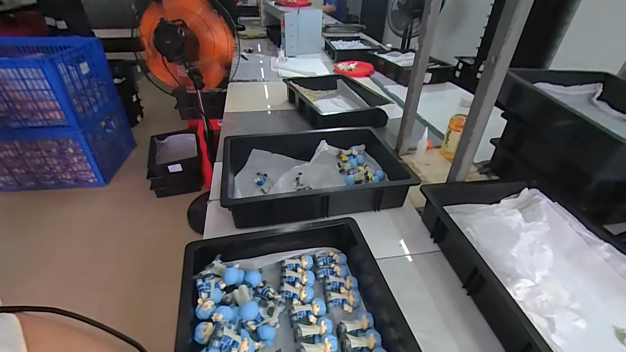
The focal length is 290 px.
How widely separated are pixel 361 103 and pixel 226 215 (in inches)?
31.57

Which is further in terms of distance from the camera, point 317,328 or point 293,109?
point 293,109

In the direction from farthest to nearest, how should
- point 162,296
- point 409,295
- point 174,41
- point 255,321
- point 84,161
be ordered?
point 84,161 → point 162,296 → point 174,41 → point 409,295 → point 255,321

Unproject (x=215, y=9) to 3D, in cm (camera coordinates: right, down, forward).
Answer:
(-47.8, -81.1, 142.2)

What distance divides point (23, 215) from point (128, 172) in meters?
0.63

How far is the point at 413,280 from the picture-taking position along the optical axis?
22.68 inches

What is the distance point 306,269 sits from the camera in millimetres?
553

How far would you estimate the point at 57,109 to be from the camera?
1.72 meters

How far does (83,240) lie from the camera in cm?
176.7

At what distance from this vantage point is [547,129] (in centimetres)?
69.6

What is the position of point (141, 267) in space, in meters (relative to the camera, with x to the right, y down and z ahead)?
(-0.982, 0.528, 1.672)

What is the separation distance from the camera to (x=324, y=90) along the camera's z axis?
138.6 cm

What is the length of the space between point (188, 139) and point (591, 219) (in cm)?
213.1

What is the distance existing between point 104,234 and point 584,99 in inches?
92.90

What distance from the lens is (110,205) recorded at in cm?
191.1

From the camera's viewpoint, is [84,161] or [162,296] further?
[84,161]

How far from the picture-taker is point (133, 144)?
7.566 ft

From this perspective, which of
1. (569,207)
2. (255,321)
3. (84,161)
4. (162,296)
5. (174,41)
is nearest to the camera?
(255,321)

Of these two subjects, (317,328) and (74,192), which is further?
(74,192)

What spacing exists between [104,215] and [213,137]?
852mm

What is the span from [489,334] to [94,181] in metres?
2.31

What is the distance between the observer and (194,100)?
5.284ft

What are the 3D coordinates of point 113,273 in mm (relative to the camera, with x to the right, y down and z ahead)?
(-1127, 547, 1644)
